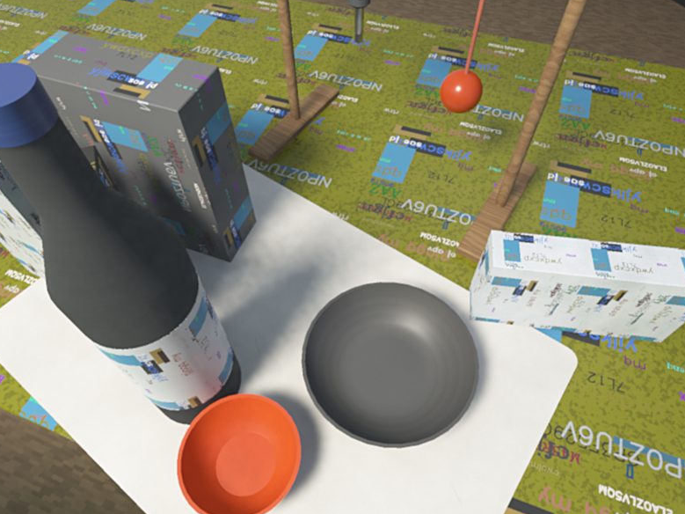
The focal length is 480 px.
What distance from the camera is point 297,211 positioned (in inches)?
21.21

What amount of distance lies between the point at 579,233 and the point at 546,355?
157 mm

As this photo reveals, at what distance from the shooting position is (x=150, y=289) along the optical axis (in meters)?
0.26

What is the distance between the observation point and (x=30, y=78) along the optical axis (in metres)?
0.18

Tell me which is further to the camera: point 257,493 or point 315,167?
point 315,167

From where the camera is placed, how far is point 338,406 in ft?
1.30

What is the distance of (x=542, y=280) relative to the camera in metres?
0.39

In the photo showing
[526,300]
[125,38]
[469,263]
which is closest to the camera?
[526,300]

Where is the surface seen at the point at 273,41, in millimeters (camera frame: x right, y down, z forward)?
(-108, -333, 743)

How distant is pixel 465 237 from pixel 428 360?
144 millimetres

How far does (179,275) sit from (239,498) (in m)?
0.20

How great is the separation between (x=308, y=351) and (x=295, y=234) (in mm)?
155

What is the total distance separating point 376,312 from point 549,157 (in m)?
0.31

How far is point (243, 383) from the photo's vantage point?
42.3 cm

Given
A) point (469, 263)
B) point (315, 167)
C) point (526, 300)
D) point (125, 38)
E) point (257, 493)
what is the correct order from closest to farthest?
point (257, 493) → point (526, 300) → point (469, 263) → point (315, 167) → point (125, 38)

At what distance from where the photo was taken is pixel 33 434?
4.185 feet

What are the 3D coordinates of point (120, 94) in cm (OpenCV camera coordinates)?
(-16.5, -12.0, 35.5)

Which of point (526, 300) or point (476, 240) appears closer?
point (526, 300)

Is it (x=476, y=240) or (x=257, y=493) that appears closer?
(x=257, y=493)

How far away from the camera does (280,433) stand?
38.5 cm

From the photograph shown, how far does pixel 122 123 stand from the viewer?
1.242 feet

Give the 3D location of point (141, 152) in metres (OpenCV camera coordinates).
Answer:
(-0.169, -0.087, 0.401)

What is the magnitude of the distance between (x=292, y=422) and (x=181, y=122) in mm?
241
